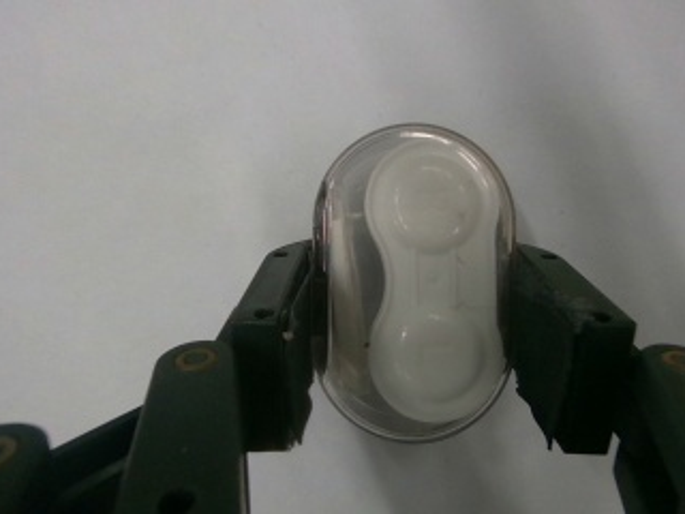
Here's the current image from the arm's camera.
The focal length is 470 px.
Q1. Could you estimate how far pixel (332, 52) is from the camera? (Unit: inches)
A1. Pixel (332, 52) sits about 5.1 in away.

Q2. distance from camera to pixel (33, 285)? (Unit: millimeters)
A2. Its depth is about 130 mm.

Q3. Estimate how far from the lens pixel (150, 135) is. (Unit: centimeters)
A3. About 13.1 cm.

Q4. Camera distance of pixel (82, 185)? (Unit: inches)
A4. Close to 5.2 in.

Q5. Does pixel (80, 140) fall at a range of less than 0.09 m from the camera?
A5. No.

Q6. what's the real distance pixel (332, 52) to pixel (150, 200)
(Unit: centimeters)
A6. roughly 6.5 cm

